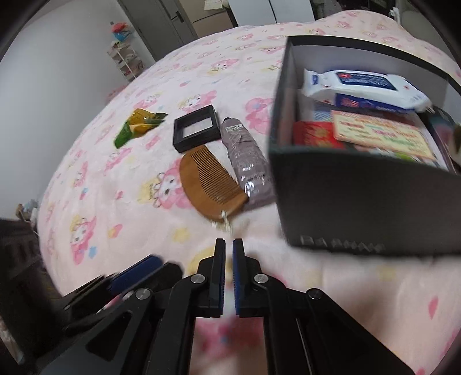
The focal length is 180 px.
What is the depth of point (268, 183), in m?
0.162
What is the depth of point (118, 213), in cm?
21.8
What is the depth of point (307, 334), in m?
0.052
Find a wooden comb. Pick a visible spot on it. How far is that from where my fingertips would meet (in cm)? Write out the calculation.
Where the fingertips would meet: pixel (229, 246), depth ≈ 12.9 cm
Wooden comb: pixel (209, 186), depth ≈ 18.3 cm
Forward = object depth − fingertip depth = 18.3 − 12.9 = 5.4 cm
Right of the fingertips ≈ -2.1 cm
Down from the fingertips ≈ -4.7 cm
Total distance = √(forward² + right² + down²) = √(5.4² + (-2.1)² + (-4.7)²) = 7.5 cm
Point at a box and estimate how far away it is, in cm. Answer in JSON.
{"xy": [349, 201], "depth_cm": 6.3}
